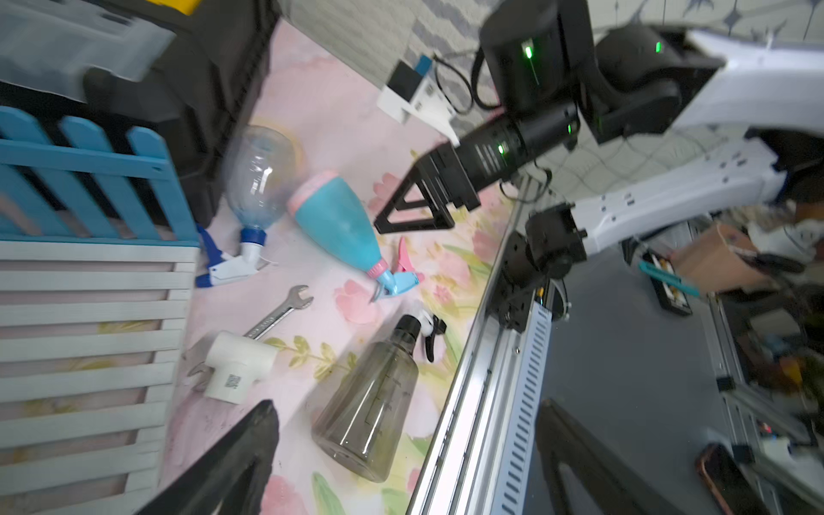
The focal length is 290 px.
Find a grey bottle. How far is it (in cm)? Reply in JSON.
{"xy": [356, 430], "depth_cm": 27.3}
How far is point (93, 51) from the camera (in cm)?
22.2
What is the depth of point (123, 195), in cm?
27.4
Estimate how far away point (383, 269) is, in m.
0.407
